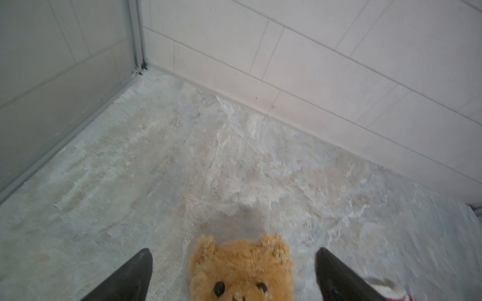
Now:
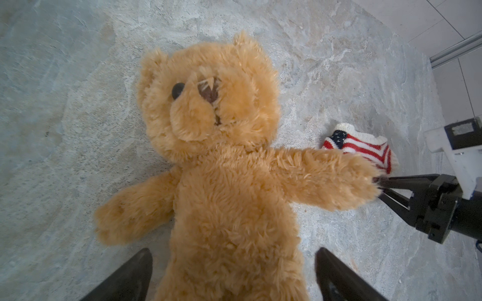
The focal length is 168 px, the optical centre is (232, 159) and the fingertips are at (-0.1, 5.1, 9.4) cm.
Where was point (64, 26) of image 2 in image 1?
[159, 207]
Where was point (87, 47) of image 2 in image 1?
[168, 219]
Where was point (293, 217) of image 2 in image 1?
out of view
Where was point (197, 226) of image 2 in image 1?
out of view
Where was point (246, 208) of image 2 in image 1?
out of view
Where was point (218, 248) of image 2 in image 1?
out of view
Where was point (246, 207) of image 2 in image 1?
out of view
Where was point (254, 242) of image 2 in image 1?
out of view
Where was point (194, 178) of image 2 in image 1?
out of view
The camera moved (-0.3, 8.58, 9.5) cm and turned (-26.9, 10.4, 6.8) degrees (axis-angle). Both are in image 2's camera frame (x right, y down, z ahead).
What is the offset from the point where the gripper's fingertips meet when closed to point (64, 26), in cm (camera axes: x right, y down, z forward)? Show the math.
In image 1: (159, 207)
Lens distortion: small, but non-square pixels can throw off triangulation
Estimated depth ~ 16.9 cm
Right of the camera ~ -16.8 cm
Down from the camera ~ -12.6 cm
From the fingertips = (right, down, depth) - fingertips = (-16.8, -12.6, 16.9) - (-0.1, 5.1, 9.4) = (-16.7, -17.7, 7.5) cm
Would closing now pinch that exact spot? no
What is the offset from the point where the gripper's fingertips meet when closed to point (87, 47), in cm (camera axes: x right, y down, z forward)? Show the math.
In image 1: (168, 219)
Lens distortion: small, but non-square pixels can throw off triangulation
Estimated depth ~ 17.3 cm
Right of the camera ~ -14.9 cm
Down from the camera ~ -10.9 cm
From the fingertips = (right, down, depth) - fingertips = (-14.9, -10.9, 17.3) - (-0.1, 5.1, 9.4) = (-14.8, -16.0, 7.9) cm
Would closing now pinch that exact spot? no
